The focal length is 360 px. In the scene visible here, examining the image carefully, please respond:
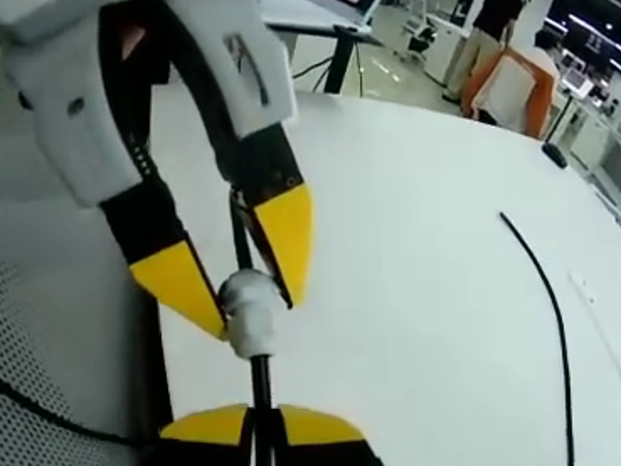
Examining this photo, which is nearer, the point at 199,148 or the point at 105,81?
the point at 105,81

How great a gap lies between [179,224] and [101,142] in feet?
0.119

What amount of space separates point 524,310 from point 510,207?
0.230 metres

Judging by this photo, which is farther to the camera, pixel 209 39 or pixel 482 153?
pixel 482 153

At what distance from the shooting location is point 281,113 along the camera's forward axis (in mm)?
110

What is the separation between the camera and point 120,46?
0.098m

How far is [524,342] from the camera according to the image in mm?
329

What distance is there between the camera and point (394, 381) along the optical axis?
0.259m

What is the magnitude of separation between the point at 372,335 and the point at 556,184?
2.449 ft

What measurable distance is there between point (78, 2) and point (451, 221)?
0.452 meters

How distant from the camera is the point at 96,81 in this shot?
8.2 centimetres

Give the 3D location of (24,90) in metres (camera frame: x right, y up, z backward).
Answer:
(-0.079, 0.043, -0.071)

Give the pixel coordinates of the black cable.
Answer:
(566,365)

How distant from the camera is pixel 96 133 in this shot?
0.087 metres

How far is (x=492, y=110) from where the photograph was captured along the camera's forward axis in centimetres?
225.1

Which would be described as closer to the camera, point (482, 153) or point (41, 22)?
point (41, 22)

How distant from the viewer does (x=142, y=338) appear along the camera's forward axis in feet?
0.759

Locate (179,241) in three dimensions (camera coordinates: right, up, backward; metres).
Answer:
(-0.041, -0.002, -0.107)
